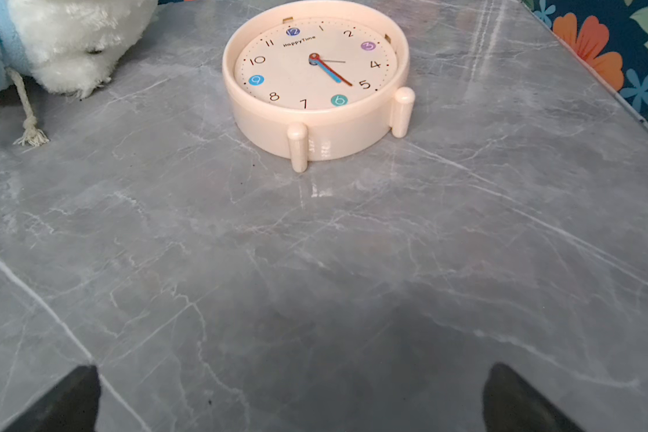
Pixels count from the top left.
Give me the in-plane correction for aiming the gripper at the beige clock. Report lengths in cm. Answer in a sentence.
The in-plane displacement between the gripper axis and the beige clock amounts to 2.1 cm right and 2.2 cm up.

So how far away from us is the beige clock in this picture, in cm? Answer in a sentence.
Judging by eye, the beige clock is 24.8 cm from the camera.

